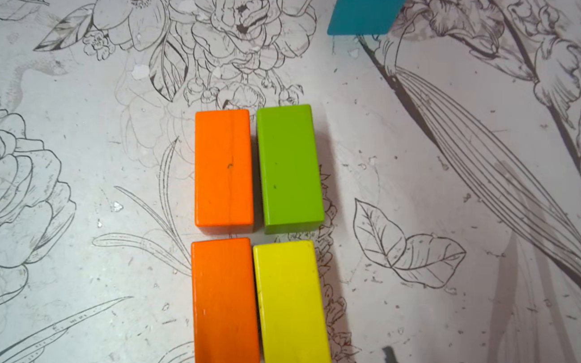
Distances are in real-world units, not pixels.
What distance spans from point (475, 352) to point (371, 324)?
55 millimetres

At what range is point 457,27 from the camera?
0.778 ft

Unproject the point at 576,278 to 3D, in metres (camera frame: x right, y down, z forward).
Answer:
(0.156, 0.052, 0.194)

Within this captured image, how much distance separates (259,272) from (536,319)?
156 millimetres

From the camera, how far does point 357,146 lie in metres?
0.201

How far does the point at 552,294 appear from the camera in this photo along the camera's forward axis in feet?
0.623

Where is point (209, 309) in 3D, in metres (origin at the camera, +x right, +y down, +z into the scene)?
(-0.039, 0.056, 0.134)

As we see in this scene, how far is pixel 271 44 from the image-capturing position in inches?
8.50

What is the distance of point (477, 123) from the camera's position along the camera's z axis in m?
0.216

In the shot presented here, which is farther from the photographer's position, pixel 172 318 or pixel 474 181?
pixel 474 181

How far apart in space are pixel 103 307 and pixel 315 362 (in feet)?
0.389

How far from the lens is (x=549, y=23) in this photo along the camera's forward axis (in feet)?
0.807

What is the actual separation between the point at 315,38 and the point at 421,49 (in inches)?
2.76

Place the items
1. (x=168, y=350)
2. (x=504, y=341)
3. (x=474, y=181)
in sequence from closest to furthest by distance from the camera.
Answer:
1. (x=168, y=350)
2. (x=504, y=341)
3. (x=474, y=181)

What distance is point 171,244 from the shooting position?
0.551ft

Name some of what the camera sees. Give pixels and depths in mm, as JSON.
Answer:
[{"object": "green block", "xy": [287, 166], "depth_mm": 159}, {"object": "yellow block", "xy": [291, 314], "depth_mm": 138}]

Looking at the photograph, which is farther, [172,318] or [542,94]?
[542,94]

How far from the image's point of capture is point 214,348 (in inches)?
5.08
